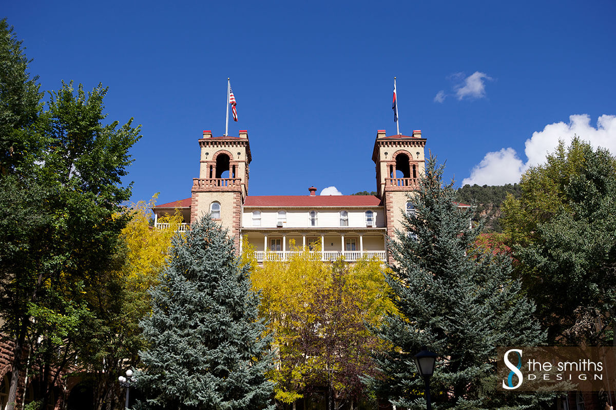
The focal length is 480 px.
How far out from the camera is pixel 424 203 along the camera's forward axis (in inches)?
766

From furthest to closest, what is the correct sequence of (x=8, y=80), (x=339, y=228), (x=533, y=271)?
(x=339, y=228)
(x=533, y=271)
(x=8, y=80)

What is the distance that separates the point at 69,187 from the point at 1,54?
7301 mm

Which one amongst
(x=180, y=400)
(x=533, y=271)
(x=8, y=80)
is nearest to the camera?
(x=180, y=400)

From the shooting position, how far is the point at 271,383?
18734 mm

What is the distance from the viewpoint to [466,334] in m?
16.0

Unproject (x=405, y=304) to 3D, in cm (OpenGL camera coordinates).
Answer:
(359, -367, -1756)

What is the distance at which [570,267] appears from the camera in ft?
69.5

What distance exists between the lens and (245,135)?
44.3 m

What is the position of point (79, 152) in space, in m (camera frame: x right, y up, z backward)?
(-9.95, 2.29, -20.69)

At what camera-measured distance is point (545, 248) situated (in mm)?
22641

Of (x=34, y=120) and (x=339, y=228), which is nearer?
(x=34, y=120)

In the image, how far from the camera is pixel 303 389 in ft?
84.1

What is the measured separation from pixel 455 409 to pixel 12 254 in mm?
16932

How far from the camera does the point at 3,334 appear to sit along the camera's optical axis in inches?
877

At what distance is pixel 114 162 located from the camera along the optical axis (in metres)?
20.6

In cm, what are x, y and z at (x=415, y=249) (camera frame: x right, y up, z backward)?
(420, -175, -1855)

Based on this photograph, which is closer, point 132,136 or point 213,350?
point 213,350

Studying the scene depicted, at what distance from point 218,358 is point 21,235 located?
8.80 meters

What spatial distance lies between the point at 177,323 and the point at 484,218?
12.6 m

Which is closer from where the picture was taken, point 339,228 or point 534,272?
point 534,272

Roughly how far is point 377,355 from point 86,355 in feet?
45.0

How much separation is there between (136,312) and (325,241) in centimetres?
2243
